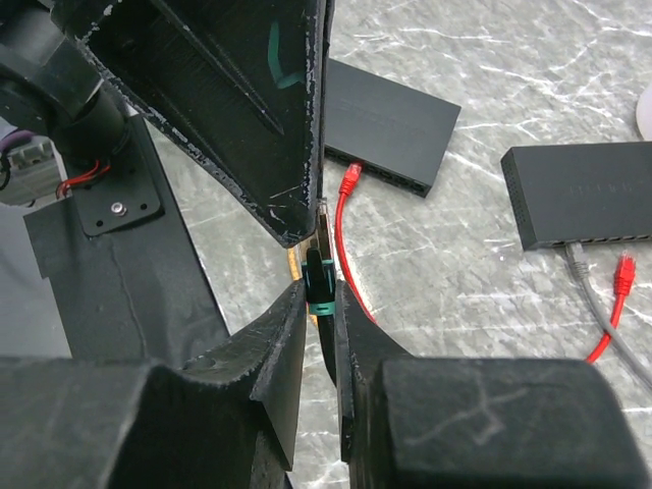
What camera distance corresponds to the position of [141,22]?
0.334 feet

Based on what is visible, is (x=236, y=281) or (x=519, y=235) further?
(x=519, y=235)

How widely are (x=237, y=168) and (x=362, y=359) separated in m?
0.072

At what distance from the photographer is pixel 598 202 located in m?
0.375

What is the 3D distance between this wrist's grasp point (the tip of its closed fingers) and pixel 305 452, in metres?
0.220

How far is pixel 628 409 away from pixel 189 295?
38.7cm

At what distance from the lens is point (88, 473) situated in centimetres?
2.9

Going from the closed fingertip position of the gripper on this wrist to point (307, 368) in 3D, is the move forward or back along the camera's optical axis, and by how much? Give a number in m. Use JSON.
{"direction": "forward", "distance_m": 0.184}

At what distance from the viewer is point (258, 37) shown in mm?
107

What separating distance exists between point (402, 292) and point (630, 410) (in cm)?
21.5

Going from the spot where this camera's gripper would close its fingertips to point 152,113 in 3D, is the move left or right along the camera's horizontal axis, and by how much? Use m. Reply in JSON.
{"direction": "left", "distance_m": 0.044}

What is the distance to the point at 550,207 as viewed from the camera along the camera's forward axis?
0.371 m

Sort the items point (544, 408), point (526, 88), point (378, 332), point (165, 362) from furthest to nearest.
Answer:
point (526, 88)
point (165, 362)
point (378, 332)
point (544, 408)

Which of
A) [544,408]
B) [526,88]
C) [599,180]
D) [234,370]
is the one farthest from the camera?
[526,88]

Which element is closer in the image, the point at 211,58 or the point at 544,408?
the point at 544,408

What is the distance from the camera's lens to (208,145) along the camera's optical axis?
0.389ft

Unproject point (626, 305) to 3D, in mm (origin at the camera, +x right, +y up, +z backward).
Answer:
(272, -58, -369)

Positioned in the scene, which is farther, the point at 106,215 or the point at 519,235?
the point at 519,235

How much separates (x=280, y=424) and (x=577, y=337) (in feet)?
1.177

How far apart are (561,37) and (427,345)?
412 millimetres

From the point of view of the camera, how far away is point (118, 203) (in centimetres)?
35.5

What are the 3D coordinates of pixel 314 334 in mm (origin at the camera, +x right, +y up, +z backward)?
(-17, -79, -344)

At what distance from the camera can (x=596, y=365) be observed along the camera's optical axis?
34.9cm

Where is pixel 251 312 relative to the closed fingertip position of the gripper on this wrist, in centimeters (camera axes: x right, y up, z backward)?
(-6.6, -4.2, -19.8)

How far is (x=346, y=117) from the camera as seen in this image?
392 mm

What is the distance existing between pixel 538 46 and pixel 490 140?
15.5 centimetres

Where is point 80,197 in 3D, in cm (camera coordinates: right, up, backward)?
(-23.0, 4.1, -36.1)
